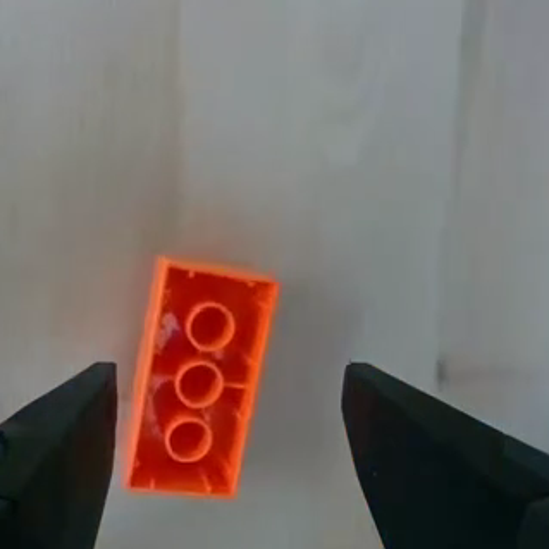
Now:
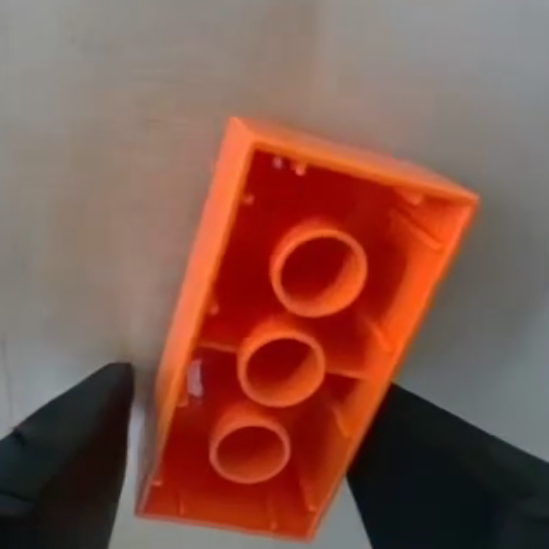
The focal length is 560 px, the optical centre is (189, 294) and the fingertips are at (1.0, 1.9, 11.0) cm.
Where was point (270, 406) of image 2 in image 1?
[196, 408]
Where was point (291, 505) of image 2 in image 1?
[216, 474]
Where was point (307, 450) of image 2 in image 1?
[218, 438]
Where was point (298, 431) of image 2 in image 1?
[214, 424]
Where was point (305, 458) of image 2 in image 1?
[218, 444]
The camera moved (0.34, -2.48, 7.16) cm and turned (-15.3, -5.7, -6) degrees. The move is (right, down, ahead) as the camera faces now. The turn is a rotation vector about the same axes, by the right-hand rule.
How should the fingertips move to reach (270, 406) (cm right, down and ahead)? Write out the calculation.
Match in image 1: (196, 408)
Lens distortion: small
Corrected for the turn = (196, 408) rotated by (15.3, 5.7, 6) degrees = (248, 260)
Shift in y = 260 − 406 = -146 px
Pixels from centre = 260 − 294 = -34 px
Depth = (focal length × move down − pixels from centre × move ahead) / shift = (560 × (-2.48) − (-34) × 7.16) / (-146) = (-1388.8 − (-243.44)) / (-146) = -1145.36 / (-146) = 7.8 cm
Right of the camera = (x − centre x) × depth / focal length = (270 − 189) × 7.8 / 560 = 1.1 cm
Down from the camera = (y − centre y) × depth / focal length = (406 − 294) × 7.8 / 560 = 1.6 cm
From the fingertips = (right, down, depth) − fingertips = (1.1, 1.6, 7.8) − (1.0, 1.9, 11.0) = (0.1, -0.3, -3.2) cm
Between the fingers? maybe
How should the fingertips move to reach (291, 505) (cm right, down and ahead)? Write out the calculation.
Match in image 1: (216, 474)
Lens distortion: small
Corrected for the turn = (216, 474) rotated by (15.3, 5.7, 6) degrees = (259, 324)
Shift in y = 324 − 505 = -181 px
Pixels from centre = 324 − 294 = 30 px
Depth = (focal length × move down − pixels from centre × move ahead) / shift = (560 × (-2.48) − 30 × 7.16) / (-181) = (-1388.8 − 214.8) / (-181) = -1603.6 / (-181) = 8.9 cm
Right of the camera = (x − centre x) × depth / focal length = (291 − 189) × 8.9 / 560 = 1.6 cm
Down from the camera = (y − centre y) × depth / focal length = (505 − 294) × 8.9 / 560 = 3.4 cm
From the fingertips = (right, down, depth) − fingertips = (1.6, 3.4, 8.9) − (1.0, 1.9, 11.0) = (0.6, 1.5, -2.1) cm
Between the fingers? yes
